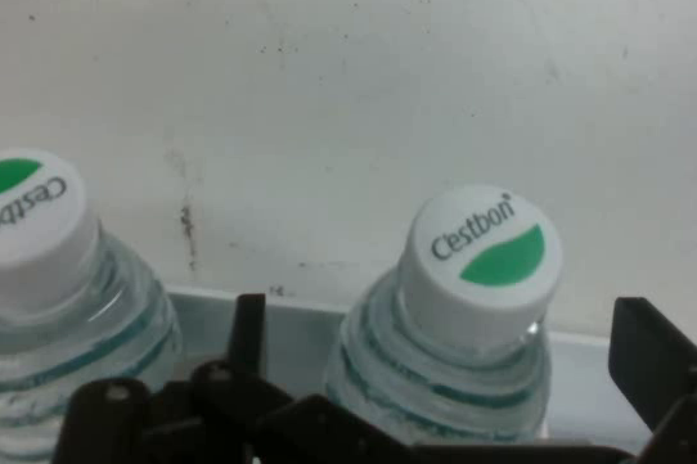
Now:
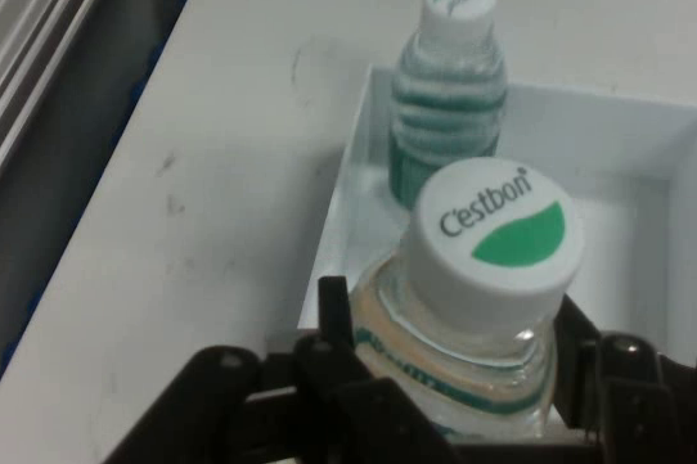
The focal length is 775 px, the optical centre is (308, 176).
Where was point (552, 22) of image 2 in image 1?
[326, 170]
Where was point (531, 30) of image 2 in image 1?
[298, 181]
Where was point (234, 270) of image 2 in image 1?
out of view
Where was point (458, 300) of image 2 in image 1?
moved
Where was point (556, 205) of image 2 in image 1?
moved
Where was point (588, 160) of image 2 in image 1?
hidden
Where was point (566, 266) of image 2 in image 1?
moved
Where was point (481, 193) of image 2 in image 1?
moved
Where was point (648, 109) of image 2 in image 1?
hidden
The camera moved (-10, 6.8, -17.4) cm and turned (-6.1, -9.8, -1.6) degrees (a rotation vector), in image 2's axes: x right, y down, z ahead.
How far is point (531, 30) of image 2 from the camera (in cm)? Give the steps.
Same point in image 1: (298, 181)
Lens distortion: small
Without the rotation = (298, 181) rotated by (6.1, 9.8, 1.6) degrees = (433, 99)
Shift in x = 433 - 531 = -98 px
Pixels from centre = 433 - 308 = 125 px
Depth = (focal length * move right - pixels from centre * move ahead) / shift = (775 * (-10) - 125 * (-17.4)) / (-98) = (-7750 - (-2175)) / (-98) = -5575 / (-98) = 56.9 cm
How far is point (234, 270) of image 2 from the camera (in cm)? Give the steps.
Same point in image 1: out of view, so can't triangulate
Estimated depth ~ 48.9 cm
